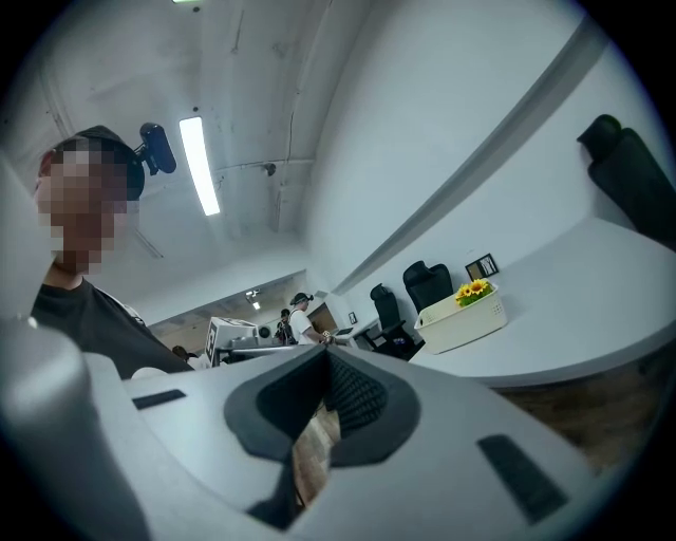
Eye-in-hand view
Which of these two is further from the camera: the spot at (246, 299), the basket at (463, 325)? Use a full sentence. Answer: Of the spot at (246, 299) and the basket at (463, 325), the one sitting further away is the spot at (246, 299).
Tell me which of the spot at (264, 213) and the spot at (433, 247) sits nearer to the lens. Use a full sentence. Answer: Weighing the spot at (264, 213) against the spot at (433, 247) for camera distance, the nearer is the spot at (433, 247).
Can you tell how far the spot at (195, 241) is from the camera? Use a full sentence. Answer: Looking through the camera, the spot at (195, 241) is about 7.8 feet away.
Give me the direct distance from the spot at (446, 243) to the basket at (463, 325). Use a full sentence. Answer: Going straight from the spot at (446, 243) to the basket at (463, 325) covers 3.0 feet.
Is the spot at (285, 198) located more distant from the camera compared to the spot at (465, 277)? Answer: yes
How far do you reckon the spot at (465, 277) is from the spot at (195, 241)? Use a full sentence. Answer: The distance separating the spot at (465, 277) and the spot at (195, 241) is roughly 12.6 feet.
The spot at (446, 243) is less than 8.8 feet from camera, true? Answer: yes
